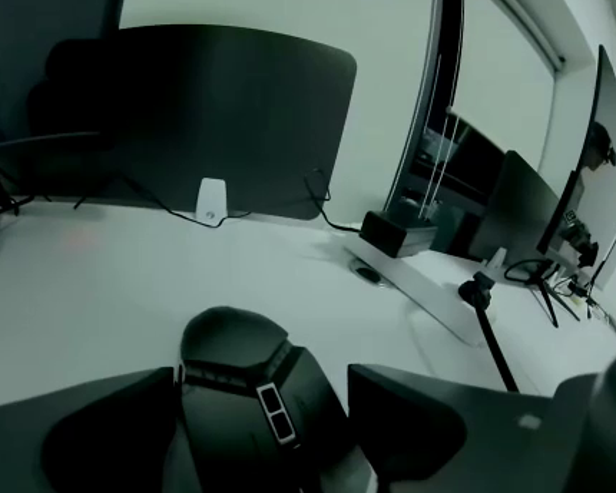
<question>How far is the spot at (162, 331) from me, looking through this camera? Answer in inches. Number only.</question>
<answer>4.4</answer>
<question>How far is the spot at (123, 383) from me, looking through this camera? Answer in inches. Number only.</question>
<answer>2.1</answer>
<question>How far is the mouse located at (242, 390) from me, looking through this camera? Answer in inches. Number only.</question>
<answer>3.1</answer>
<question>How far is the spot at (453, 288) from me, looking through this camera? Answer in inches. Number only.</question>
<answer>8.3</answer>
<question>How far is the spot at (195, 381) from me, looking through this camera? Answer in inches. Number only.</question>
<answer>3.0</answer>
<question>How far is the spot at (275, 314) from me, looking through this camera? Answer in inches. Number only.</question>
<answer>6.2</answer>
